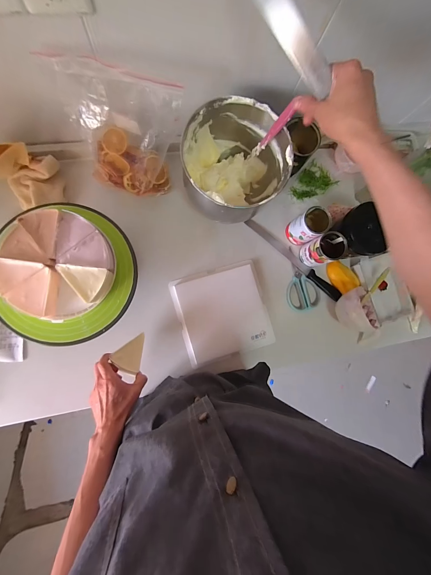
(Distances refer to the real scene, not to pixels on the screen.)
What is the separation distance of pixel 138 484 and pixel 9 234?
0.468 meters

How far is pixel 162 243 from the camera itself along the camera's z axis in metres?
0.701

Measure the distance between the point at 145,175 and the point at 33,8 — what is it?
291 mm

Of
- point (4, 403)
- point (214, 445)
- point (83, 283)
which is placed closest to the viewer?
point (214, 445)

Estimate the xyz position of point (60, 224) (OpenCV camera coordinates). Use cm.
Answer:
(-29.0, -11.9, 47.1)

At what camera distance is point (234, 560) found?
15.7 cm

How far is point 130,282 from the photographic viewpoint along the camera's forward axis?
1.761ft

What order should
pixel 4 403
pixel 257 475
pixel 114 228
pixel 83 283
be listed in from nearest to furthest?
pixel 257 475 < pixel 83 283 < pixel 114 228 < pixel 4 403

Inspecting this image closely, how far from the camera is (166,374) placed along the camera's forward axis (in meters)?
0.659

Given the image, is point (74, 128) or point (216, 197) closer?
point (216, 197)

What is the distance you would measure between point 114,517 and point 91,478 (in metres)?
0.191

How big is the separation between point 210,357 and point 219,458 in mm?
438

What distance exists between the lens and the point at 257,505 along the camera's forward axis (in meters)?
0.184

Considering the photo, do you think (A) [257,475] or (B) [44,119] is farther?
(B) [44,119]

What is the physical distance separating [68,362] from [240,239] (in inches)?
21.57

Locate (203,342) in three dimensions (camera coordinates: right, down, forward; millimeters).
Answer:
(-31, 147, 671)

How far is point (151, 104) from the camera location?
0.454 m

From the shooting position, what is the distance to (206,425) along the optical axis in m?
0.290

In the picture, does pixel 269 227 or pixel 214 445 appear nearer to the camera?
pixel 214 445

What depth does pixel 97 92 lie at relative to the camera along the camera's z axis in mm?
431

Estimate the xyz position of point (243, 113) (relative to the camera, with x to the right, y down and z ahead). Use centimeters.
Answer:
(6.0, -37.5, 54.1)

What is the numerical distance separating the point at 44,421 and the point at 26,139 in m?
1.368

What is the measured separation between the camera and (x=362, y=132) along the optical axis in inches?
11.99
